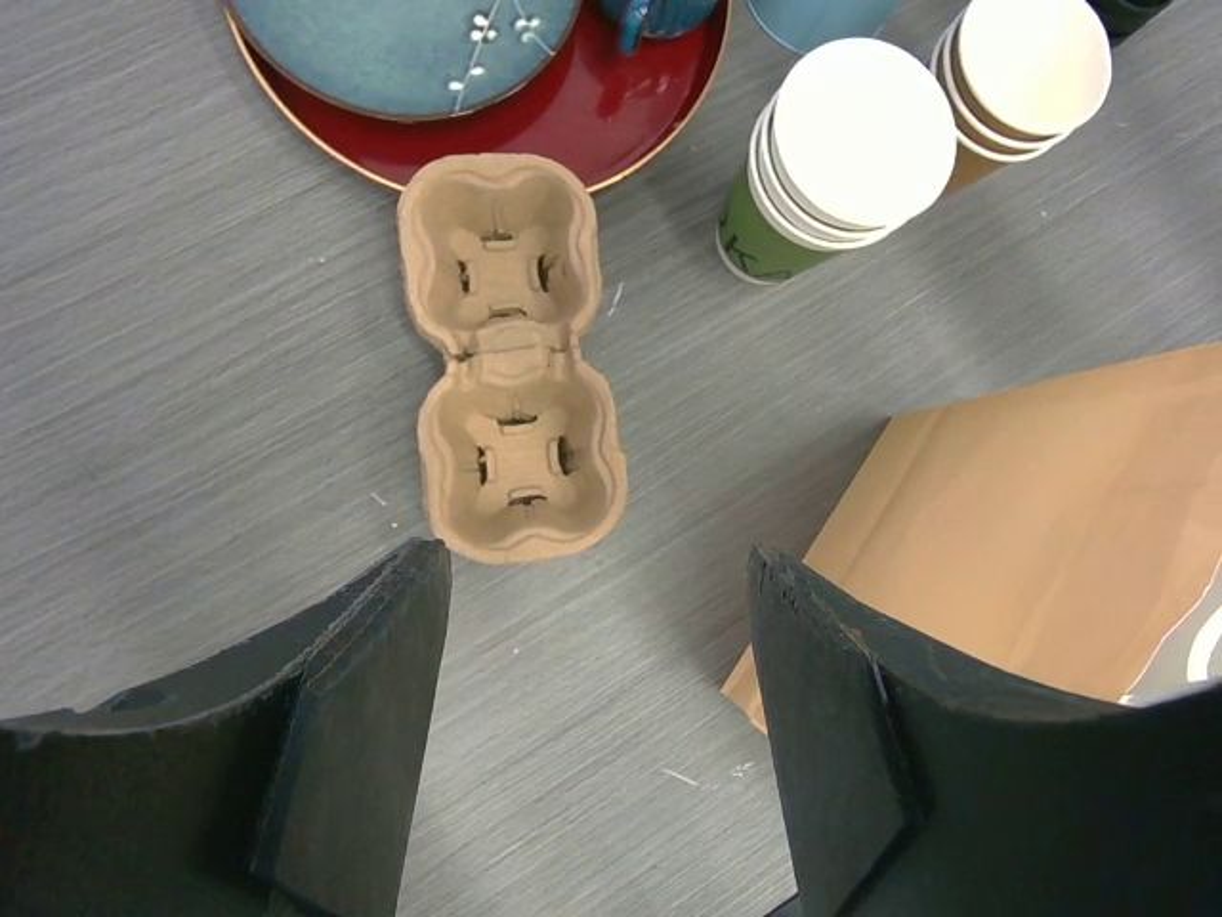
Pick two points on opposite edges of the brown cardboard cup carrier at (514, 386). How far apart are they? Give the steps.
Real size ≈ 21.3 cm
Opposite edges: (486, 155), (535, 559)
Size in pixels = √((535 - 486)² + (559 - 155)²) = 407 px
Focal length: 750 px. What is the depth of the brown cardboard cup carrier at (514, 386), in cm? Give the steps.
Distance = focal length × real size / size in pixels = 750 × 21.3 / 407 = 39.3 cm
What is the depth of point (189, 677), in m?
0.082
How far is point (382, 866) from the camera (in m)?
0.107
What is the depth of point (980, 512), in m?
0.325
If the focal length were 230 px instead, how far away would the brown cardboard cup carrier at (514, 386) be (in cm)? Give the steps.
Distance = focal length × real size / size in pixels = 230 × 21.3 / 407 = 12.0 cm
